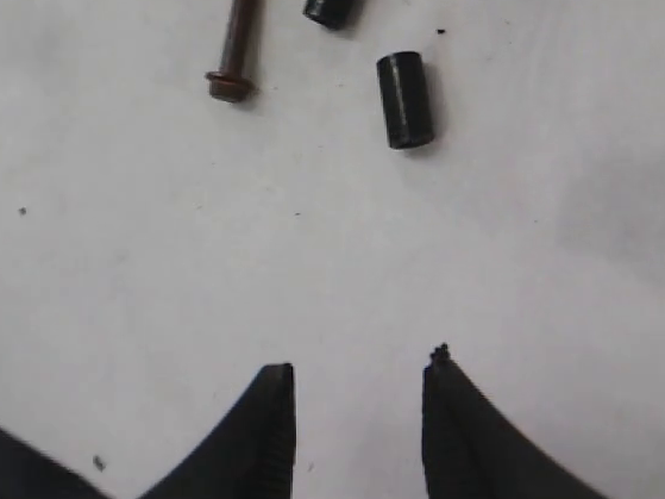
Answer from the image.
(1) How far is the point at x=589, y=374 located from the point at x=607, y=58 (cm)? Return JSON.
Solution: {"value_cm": 11.4}
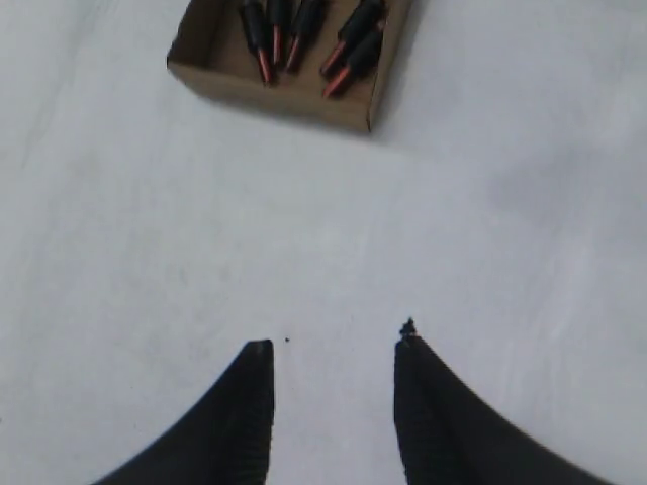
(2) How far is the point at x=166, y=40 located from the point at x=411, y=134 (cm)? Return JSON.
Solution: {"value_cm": 22.5}
